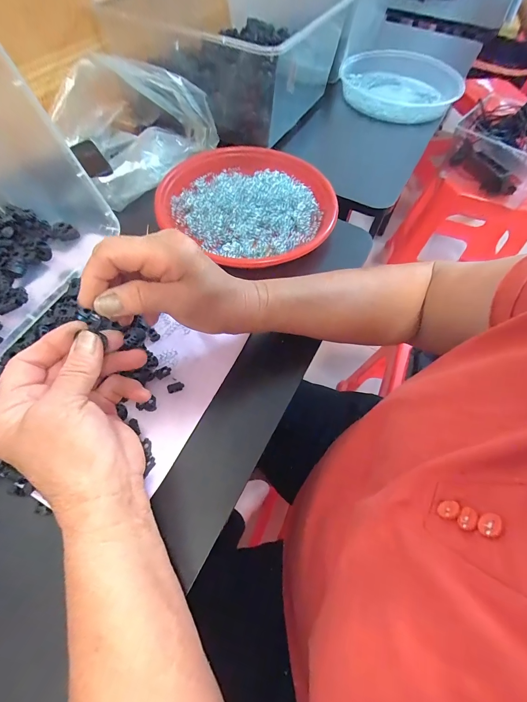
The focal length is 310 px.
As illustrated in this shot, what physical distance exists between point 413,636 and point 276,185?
0.455 metres

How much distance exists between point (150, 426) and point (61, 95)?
1.507 ft

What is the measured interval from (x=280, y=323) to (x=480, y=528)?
0.633ft

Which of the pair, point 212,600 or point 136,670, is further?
point 212,600

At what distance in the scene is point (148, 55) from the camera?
47.6cm

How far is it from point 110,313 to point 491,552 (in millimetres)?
267

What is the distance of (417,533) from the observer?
18.2 cm

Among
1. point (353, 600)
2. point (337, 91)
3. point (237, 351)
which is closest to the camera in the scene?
point (353, 600)

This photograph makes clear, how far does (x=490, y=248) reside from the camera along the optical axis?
1.336m

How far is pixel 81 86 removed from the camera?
1.396 feet

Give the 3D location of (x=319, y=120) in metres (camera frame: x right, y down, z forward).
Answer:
(0.110, -0.455, 0.612)

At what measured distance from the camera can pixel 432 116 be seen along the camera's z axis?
0.591 m

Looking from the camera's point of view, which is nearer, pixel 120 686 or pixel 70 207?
pixel 120 686

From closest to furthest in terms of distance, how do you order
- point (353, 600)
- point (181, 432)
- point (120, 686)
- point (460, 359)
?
point (120, 686)
point (353, 600)
point (460, 359)
point (181, 432)

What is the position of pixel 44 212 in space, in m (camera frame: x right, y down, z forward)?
(-0.270, -0.172, 0.382)

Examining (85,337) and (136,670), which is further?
(85,337)

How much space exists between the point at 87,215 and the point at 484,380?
0.431 m

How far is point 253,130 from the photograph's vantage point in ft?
1.597

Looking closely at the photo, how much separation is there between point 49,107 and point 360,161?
1.927 ft

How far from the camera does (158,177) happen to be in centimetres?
45.4

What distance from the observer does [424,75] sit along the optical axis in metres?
0.636

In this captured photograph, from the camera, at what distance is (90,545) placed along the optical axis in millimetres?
175

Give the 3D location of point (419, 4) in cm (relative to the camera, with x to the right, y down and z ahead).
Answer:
(43.8, -97.3, 86.9)
